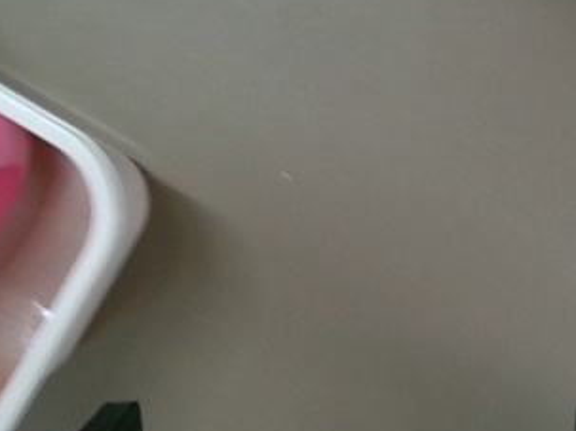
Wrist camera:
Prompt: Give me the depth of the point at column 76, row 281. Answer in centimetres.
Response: 46.3

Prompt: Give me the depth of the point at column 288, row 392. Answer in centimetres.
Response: 60.5

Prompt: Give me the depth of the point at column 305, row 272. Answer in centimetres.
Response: 59.5

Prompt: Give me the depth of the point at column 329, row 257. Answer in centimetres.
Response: 59.1

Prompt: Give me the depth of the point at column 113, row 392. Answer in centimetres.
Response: 62.5

